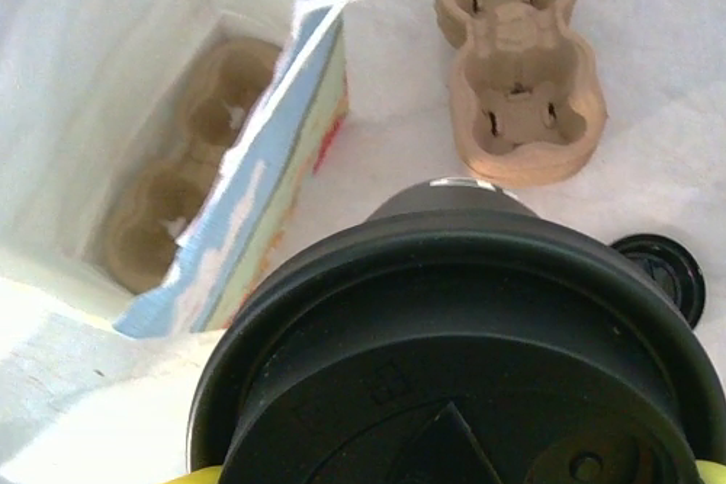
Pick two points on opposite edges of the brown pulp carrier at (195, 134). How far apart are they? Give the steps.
True size ≈ 21.8 cm
Opposite edges: (117, 281), (249, 36)
Size in the image = √((249 - 117)² + (281 - 36)²) = 278 px
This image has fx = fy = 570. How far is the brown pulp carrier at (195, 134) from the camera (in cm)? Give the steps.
Depth = focal length × true size / size in the image = 570 × 21.8 / 278 = 44.7 cm
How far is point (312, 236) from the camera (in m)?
0.472
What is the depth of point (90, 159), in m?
0.393
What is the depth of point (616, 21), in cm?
49.3
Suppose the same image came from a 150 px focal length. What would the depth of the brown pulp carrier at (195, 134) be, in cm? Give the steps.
Depth = focal length × true size / size in the image = 150 × 21.8 / 278 = 11.8 cm
